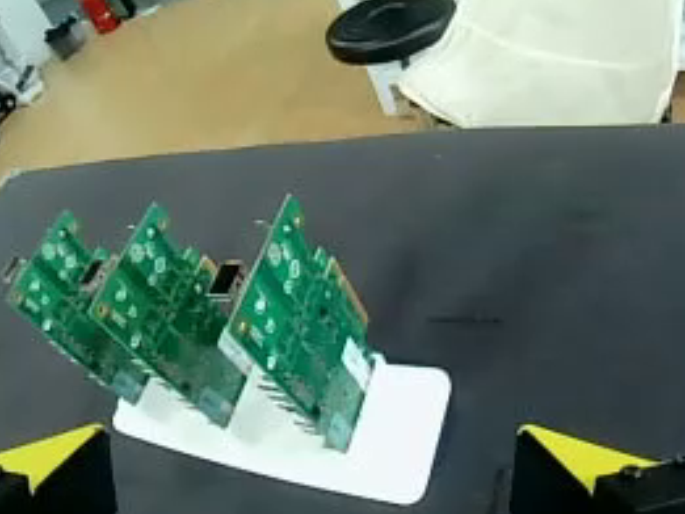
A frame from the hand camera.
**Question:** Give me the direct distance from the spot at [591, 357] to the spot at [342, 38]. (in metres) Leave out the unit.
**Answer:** 1.068

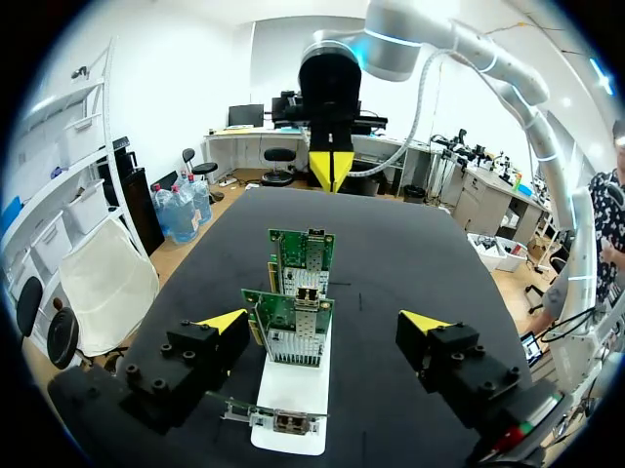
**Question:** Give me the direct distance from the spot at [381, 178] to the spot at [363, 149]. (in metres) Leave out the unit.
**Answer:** 0.467

